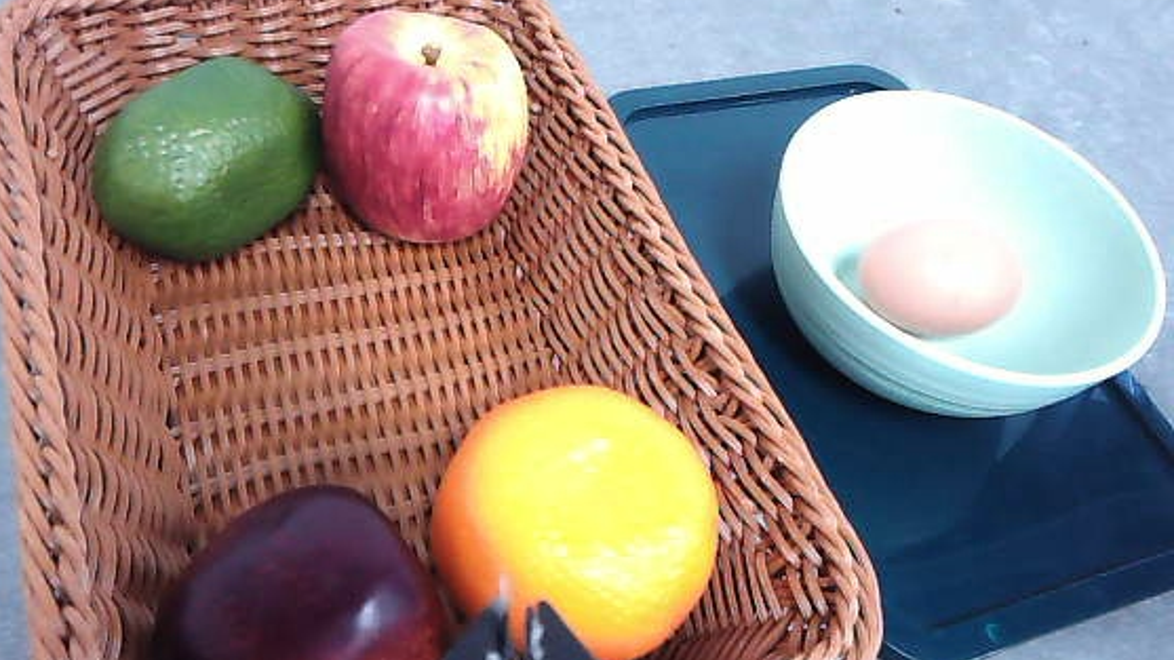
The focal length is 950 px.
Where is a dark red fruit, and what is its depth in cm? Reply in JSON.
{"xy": [298, 625], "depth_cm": 21.3}
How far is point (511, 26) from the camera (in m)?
0.364
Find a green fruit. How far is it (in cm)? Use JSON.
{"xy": [207, 159], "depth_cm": 30.0}
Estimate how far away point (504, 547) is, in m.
0.239
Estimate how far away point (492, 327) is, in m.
0.342
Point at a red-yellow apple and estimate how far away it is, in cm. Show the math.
Location: (426, 123)
Edges: (426, 13), (426, 241)
Apparent size = 241 - 13 = 228 px
Real size ≈ 7.6 cm
Depth = focal length * real size / apparent size = 950 * 7.6 / 228 = 31.7 cm
